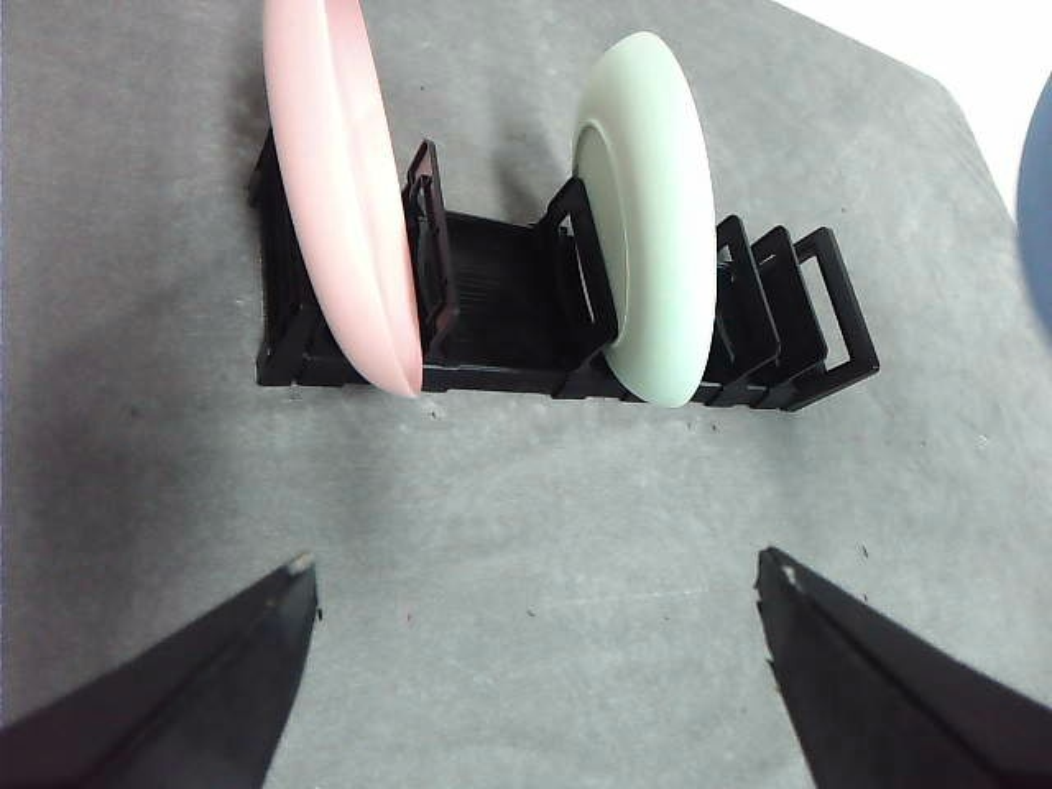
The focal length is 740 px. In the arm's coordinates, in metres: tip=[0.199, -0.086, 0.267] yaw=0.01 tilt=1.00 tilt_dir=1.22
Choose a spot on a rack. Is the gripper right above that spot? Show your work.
Rack: at (495, 314)
Going straight down, the gripper lands at: (250, 746)
Offset right in the picture ≈ 0.093 m
Offset up in the picture ≈ 0.244 m
Picture right, in the arm's axes = (cos(yaw), sin(yaw)) = (cos(0.01), sin(0.01)) = (1.000, 0.010)
Picture up, in the arm's axes = (-sin(yaw), cos(yaw)) = (-0.010, 1.000)
Move = offset right · picture right + offset up · picture up = 0.093 · (1.000, 0.010) + 0.244 · (-0.010, 1.000) = (0.091, 0.245) m
Target = tip + move = (0.199, -0.086) + (0.091, 0.245) = (0.290, 0.159) m
Distance to move = √(0.091² + 0.245²) = 0.261 m
Lined up (within 0.02 m)? 0.261 ≥ 0.02, so no
